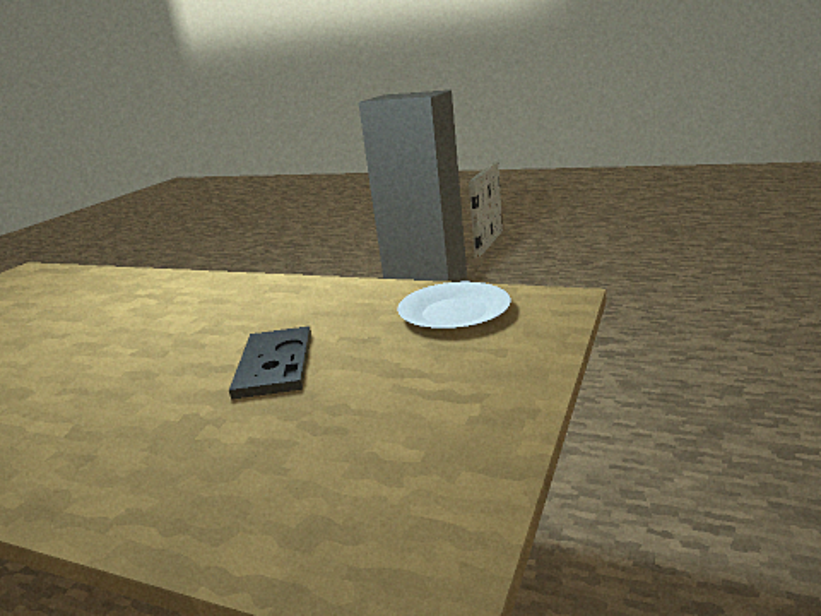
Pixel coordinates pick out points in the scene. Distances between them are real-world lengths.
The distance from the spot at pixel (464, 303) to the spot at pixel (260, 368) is 410 millimetres.
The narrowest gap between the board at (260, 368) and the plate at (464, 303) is 166 millimetres.
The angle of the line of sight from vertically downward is 67°.
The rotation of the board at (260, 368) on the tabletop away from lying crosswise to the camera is 86°.
